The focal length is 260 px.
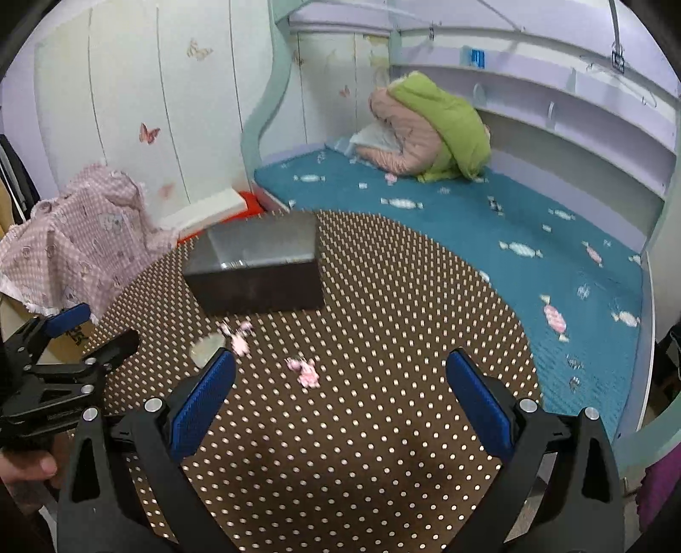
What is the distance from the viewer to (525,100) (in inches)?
34.61

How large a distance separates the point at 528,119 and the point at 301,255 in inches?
58.70

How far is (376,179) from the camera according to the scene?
4.000 ft

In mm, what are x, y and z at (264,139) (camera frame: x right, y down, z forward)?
(-444, -811, 1360)

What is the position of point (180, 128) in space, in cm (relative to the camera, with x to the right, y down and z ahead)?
(-84.8, -79.1, 104.3)

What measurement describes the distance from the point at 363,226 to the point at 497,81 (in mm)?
1417

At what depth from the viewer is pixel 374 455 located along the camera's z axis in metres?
0.166

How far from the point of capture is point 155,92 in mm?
834

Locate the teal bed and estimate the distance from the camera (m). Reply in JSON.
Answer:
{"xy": [511, 221], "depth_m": 0.902}

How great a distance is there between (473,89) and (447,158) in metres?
0.542

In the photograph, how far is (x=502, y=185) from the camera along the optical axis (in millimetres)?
1163

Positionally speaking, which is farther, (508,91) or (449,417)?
(508,91)

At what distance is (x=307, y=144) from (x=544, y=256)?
1462mm

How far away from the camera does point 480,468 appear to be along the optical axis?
0.142 m

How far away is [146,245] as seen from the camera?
983mm

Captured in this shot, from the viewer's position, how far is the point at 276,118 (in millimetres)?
1323

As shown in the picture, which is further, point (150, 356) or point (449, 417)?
point (150, 356)

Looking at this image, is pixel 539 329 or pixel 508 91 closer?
pixel 539 329
